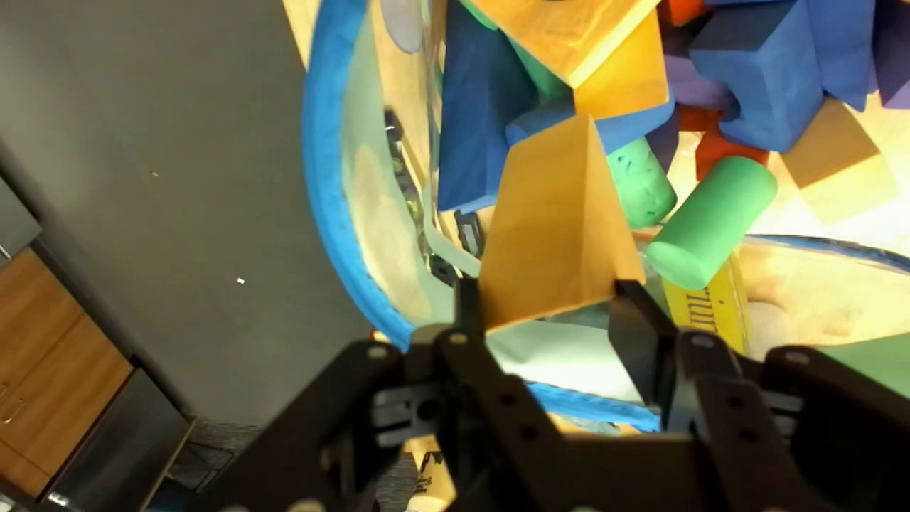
the green cylinder at column 690, row 249 measured width: 0.036 metres
length estimate for the green cylinder at column 690, row 249: 0.082 metres
